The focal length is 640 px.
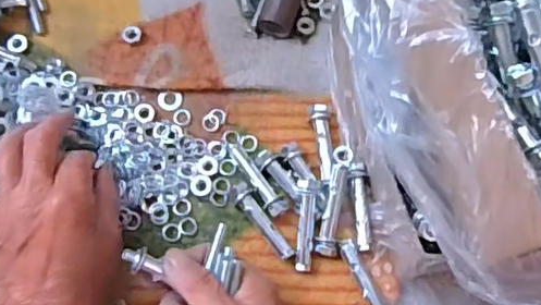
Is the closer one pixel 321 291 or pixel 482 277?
pixel 482 277

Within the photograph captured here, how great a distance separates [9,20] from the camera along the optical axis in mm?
455

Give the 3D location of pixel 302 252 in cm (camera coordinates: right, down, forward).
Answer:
(1.9, 6.2, 40.7)

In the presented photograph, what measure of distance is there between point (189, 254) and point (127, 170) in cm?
8.3

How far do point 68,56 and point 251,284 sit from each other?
0.704ft

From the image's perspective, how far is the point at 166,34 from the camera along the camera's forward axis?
1.491 feet

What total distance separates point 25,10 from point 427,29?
1.007 ft

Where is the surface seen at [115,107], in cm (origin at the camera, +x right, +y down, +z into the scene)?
(-10.7, -3.1, 43.7)

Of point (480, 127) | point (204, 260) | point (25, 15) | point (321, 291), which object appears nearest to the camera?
point (480, 127)

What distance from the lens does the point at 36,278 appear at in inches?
13.54

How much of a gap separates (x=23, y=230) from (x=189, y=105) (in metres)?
0.144

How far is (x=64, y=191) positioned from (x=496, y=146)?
0.225 metres

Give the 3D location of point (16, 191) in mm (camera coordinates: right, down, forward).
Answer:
(-143, 22, 357)

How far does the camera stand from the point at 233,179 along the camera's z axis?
426 mm

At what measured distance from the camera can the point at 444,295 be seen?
388 millimetres

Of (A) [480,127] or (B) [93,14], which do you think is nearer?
(A) [480,127]

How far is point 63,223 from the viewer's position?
346mm

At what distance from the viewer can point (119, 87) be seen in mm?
440

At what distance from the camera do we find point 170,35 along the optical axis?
1.491 feet

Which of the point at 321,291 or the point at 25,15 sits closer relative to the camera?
the point at 321,291

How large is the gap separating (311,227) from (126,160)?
0.128 meters

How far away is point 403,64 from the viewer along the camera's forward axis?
0.943ft

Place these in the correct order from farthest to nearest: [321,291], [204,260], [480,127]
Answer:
1. [321,291]
2. [204,260]
3. [480,127]
